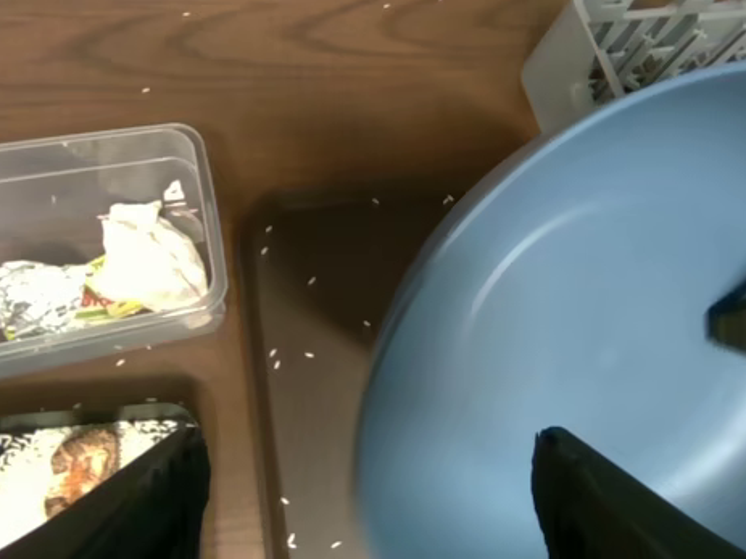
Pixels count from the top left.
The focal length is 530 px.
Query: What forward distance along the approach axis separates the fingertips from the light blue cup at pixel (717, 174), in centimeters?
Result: It's 9.1cm.
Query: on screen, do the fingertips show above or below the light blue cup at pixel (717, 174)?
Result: The fingertips appear below the light blue cup at pixel (717, 174) in the image.
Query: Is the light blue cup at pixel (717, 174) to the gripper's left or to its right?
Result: Right.
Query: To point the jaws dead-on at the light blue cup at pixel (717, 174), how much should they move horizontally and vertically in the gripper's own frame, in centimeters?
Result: The gripper should go 11.0cm right and 2.7cm up.
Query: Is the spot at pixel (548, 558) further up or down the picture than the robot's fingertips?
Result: In the picture, the spot at pixel (548, 558) appears further down.
